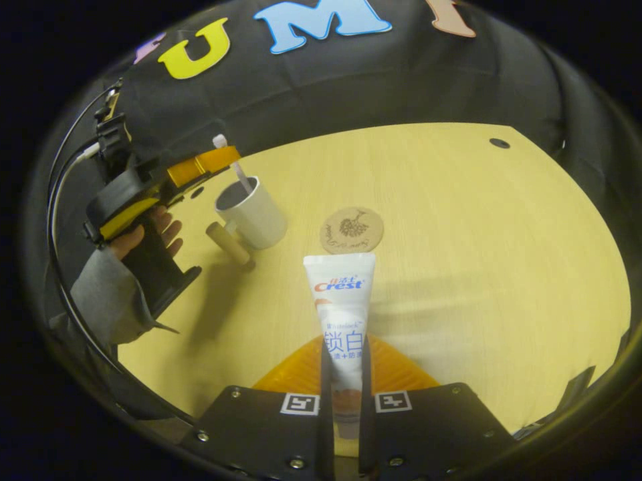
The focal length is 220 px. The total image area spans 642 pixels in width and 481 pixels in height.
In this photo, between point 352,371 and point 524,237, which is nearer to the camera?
point 352,371

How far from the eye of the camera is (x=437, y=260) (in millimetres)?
241

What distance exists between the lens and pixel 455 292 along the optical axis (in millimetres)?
208

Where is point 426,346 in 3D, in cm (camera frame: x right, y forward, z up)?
(11.0, 18.2, -12.9)

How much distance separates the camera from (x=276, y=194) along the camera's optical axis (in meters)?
0.44

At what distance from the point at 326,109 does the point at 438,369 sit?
70.5 centimetres

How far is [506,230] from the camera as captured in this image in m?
0.23

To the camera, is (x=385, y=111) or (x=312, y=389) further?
(x=385, y=111)

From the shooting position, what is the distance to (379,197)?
344mm

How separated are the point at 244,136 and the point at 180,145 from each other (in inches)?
11.04

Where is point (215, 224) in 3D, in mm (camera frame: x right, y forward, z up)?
(-135, 248, 23)

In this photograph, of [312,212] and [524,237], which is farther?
[312,212]

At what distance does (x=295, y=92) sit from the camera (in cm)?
48.4

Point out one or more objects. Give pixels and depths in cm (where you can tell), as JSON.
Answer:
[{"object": "desktop", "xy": [483, 234], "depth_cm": 23.8}, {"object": "grey sleeve", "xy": [109, 294]}, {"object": "round brown cork coaster", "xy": [352, 230], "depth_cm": 31.4}, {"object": "cup", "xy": [251, 213], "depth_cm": 28.7}, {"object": "toothbrush", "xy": [236, 167]}, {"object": "white plastic toothpaste tube", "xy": [343, 300], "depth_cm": 12.3}]

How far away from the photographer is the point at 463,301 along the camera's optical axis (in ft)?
0.65

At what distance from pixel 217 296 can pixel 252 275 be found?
0.254ft

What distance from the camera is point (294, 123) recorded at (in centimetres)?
57.8

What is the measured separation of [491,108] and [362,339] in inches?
30.06
